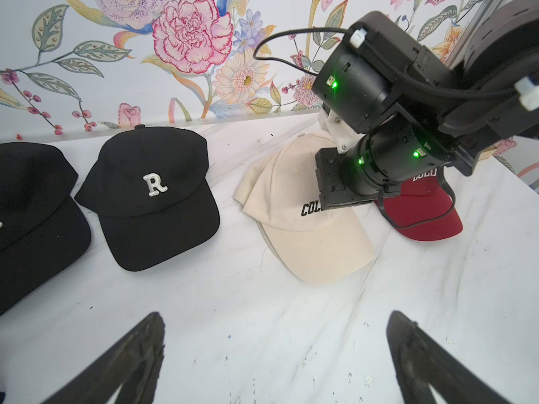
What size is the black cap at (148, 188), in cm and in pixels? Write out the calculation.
Real size ~ 19.8 cm
Edge pixels: (123, 132), (179, 253)
Size in the image = sqrt((179 - 123)**2 + (253 - 132)**2) = 133 px
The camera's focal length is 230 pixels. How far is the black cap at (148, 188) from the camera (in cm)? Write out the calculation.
Depth = focal length * real size / size in the image = 230 * 19.8 / 133 = 34.2 cm
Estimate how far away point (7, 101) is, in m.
0.42
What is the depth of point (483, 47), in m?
0.13
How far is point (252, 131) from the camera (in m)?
0.54
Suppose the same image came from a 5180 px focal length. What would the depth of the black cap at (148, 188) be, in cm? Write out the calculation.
Depth = focal length * real size / size in the image = 5180 * 19.8 / 133 = 771.2 cm
